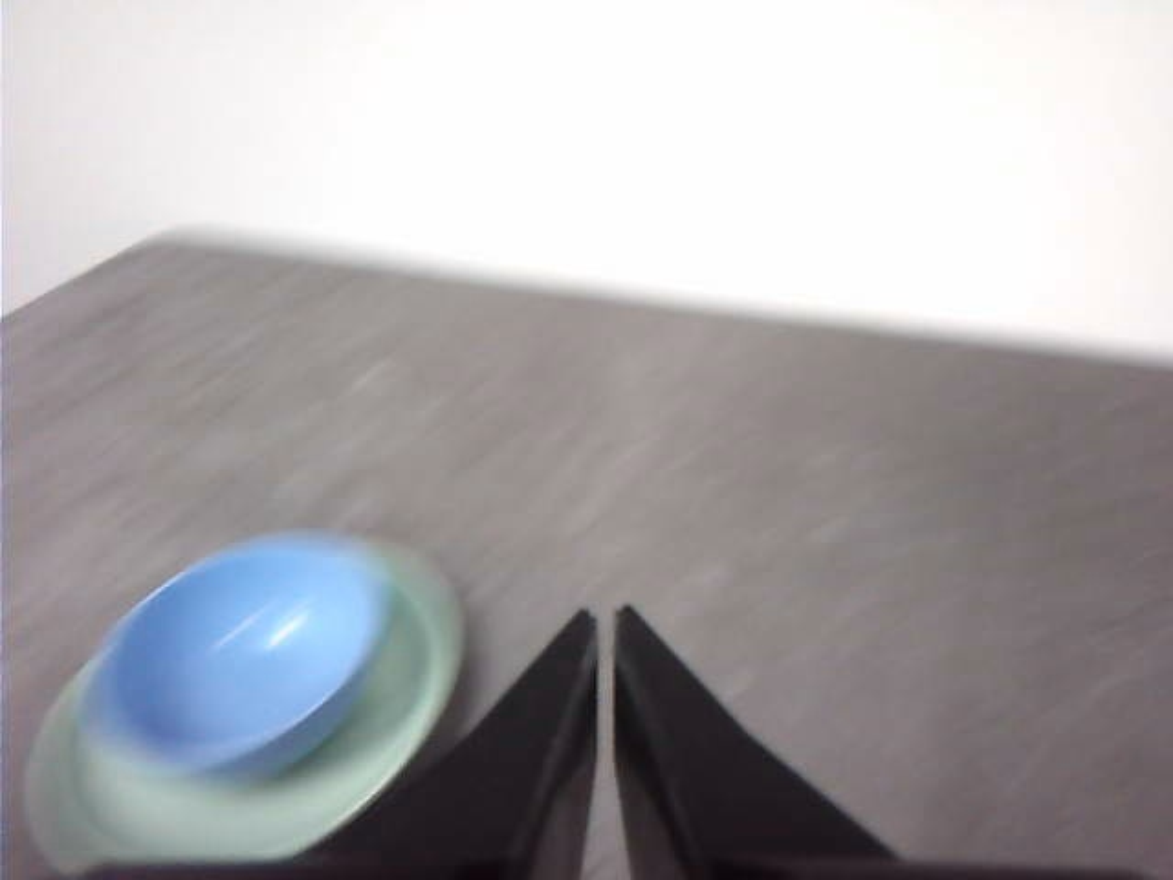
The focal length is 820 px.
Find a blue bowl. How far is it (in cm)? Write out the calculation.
Pixel: (230, 670)
Endpoints: (186, 773), (288, 535)
Apparent span = sqrt((288 - 186)**2 + (773 - 535)**2) = 259 px
Real span ~ 13.3 cm
Depth = focal length * real span / apparent span = 820 * 13.3 / 259 = 42.1 cm
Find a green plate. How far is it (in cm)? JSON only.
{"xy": [99, 807], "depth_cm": 40.5}
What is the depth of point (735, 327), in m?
0.756
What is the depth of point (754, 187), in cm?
71.3
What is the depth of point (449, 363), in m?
0.732
